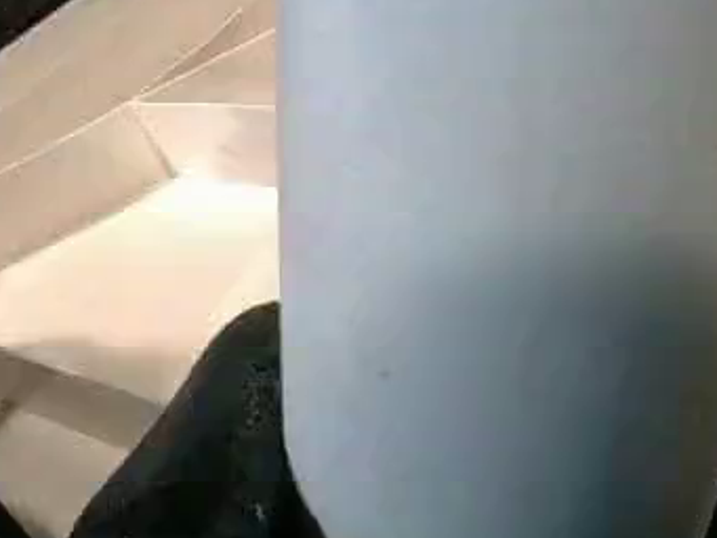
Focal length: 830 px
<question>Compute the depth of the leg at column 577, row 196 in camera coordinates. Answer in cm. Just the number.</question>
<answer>5.1</answer>
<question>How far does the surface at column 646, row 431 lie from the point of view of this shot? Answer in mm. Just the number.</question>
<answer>60</answer>
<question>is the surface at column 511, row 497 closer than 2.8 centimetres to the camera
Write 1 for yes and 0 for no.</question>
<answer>0</answer>
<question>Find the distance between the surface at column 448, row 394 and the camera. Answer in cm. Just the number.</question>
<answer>6.0</answer>
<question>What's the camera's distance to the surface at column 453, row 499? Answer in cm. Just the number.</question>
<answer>6.3</answer>
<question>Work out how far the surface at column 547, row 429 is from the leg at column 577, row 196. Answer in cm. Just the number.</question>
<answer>1.8</answer>
